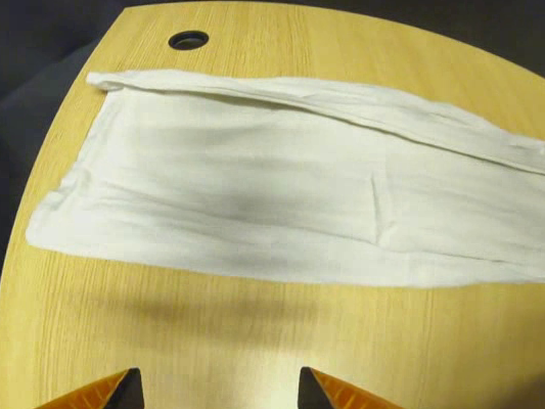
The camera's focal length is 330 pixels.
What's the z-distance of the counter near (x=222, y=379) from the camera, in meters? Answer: 0.228 m.
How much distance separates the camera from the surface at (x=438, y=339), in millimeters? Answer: 250 mm.
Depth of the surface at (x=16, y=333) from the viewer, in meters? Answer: 0.227 m.
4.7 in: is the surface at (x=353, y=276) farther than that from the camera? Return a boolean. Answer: True
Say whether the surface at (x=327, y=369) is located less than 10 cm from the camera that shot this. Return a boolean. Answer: False
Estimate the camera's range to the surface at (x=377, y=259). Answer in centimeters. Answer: 27.9 cm.
